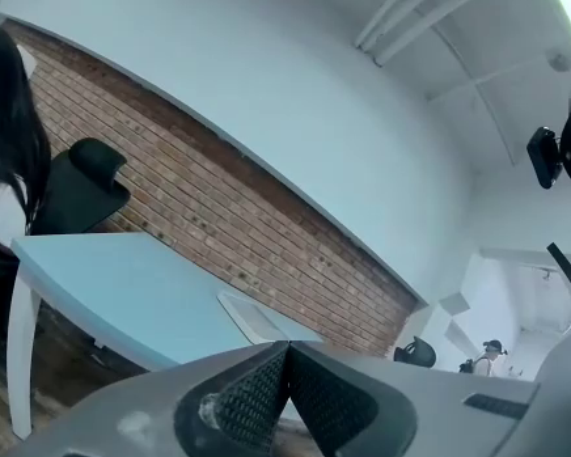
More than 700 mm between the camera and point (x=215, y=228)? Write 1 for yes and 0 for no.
1
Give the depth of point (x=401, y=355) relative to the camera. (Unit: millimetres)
Around 950 mm.
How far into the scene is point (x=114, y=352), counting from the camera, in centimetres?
Around 25.9 cm.
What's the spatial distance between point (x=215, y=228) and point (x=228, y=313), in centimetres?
Around 54.9 cm.
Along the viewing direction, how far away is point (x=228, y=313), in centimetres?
Around 66.8 cm.
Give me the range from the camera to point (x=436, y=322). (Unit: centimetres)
Around 143.3 cm.
